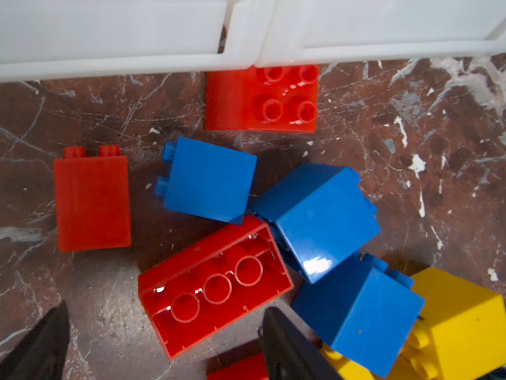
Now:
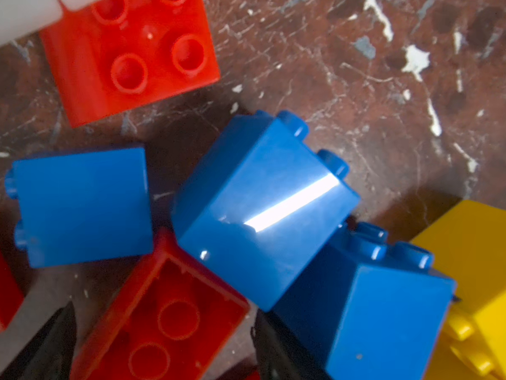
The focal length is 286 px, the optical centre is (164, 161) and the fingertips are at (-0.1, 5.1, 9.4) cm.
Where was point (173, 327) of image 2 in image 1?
[241, 274]
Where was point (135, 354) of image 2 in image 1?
[211, 279]
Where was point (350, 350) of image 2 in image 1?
[355, 326]
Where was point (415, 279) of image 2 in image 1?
[402, 290]
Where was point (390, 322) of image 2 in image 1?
[383, 313]
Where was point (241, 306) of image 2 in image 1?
[287, 281]
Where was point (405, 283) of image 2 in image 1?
[395, 292]
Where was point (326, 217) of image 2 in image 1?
[362, 233]
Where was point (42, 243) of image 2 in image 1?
[177, 194]
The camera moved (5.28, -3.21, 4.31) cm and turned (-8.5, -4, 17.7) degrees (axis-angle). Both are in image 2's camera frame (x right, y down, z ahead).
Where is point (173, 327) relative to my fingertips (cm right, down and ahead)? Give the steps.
In image 1: (241, 274)
Lens distortion: small
Without the rotation = (241, 274) rotated by (8.5, 4, -17.7) degrees = (283, 199)
Disparity in y = 199 - 327 = -128 px
Pixels from centre = 199 - 161 = 38 px
Depth = (focal length * move down - pixels from centre * move ahead) / disparity = (286 * (-3.21) - 38 * 4.31) / (-128) = (-918.06 - 163.78) / (-128) = -1081.84 / (-128) = 8.5 cm
Right of the camera ~ 0.2 cm
Down from the camera ~ 4.6 cm
Offset = (right, down, depth) - fingertips = (0.2, 4.6, 8.5) - (-0.1, 5.1, 9.4) = (0.3, -0.5, -0.9) cm
Between the fingers? yes
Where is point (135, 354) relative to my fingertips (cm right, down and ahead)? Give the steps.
In image 1: (211, 279)
Lens distortion: small
Without the rotation = (211, 279) rotated by (8.5, 4, -17.7) degrees = (256, 212)
Disparity in y = 212 - 354 = -142 px
Pixels from centre = 212 - 161 = 51 px
Depth = (focal length * move down - pixels from centre * move ahead) / disparity = (286 * (-3.21) - 51 * 4.31) / (-142) = (-918.06 - 219.81) / (-142) = -1137.87 / (-142) = 8.0 cm
Right of the camera ~ -0.8 cm
Down from the camera ~ 5.1 cm
Offset = (right, down, depth) - fingertips = (-0.8, 5.1, 8.0) - (-0.1, 5.1, 9.4) = (-0.7, 0.0, -1.4) cm
Between the fingers? yes
